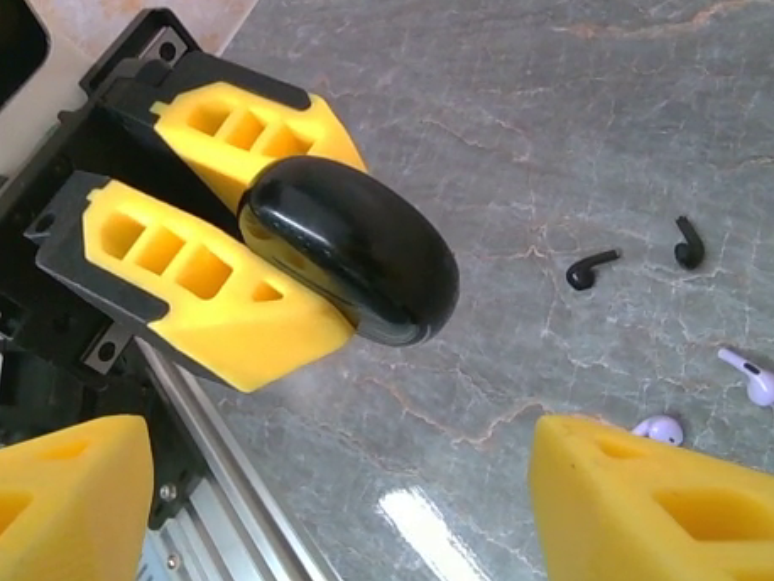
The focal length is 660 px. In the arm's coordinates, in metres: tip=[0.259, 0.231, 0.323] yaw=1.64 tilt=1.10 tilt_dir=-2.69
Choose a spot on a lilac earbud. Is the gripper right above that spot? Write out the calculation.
Lilac earbud: at (764, 387)
Spot straight below the gripper: (727, 528)
Gap right in the picture ≈ 0.033 m
Gap up in the picture ≈ 0.059 m
Picture right, in the arm's axes = (cos(yaw), sin(yaw)) = (cos(1.64), sin(1.64)) = (-0.069, 0.998)
Picture up, in the arm's axes = (-sin(yaw), cos(yaw)) = (-0.998, -0.069)
Move = gap right · picture right + gap up · picture up = 0.033 · (-0.069, 0.998) + 0.059 · (-0.998, -0.069) = (-0.061, 0.029) m
Goal = tip + move = (0.259, 0.231) + (-0.061, 0.029) = (0.198, 0.260) m
Distance to move = √((-0.061)² + 0.029²) = 0.068 m
Lined up (within 0.02 m)? 0.068 ≥ 0.02, so no
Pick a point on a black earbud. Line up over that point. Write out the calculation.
Black earbud: at (690, 254)
Spot straight below the gripper: (727, 528)
Gap right in the picture ≈ 0.018 m (measured in the arm's xy plane; from this camera angle, the point appears left of the landing spot)
Gap up in the picture ≈ 0.132 m
Picture right, in the arm's axes = (cos(yaw), sin(yaw)) = (cos(1.64), sin(1.64)) = (-0.069, 0.998)
Picture up, in the arm's axes = (-sin(yaw), cos(yaw)) = (-0.998, -0.069)
Move = gap right · picture right + gap up · picture up = 0.018 · (-0.069, 0.998) + 0.132 · (-0.998, -0.069) = (-0.133, 0.009) m
Goal = tip + move = (0.259, 0.231) + (-0.133, 0.009) = (0.126, 0.240) m
Distance to move = √((-0.133)² + 0.009²) = 0.133 m
Lined up to begin with (within 0.02 m)? 0.133 ≥ 0.02, so no
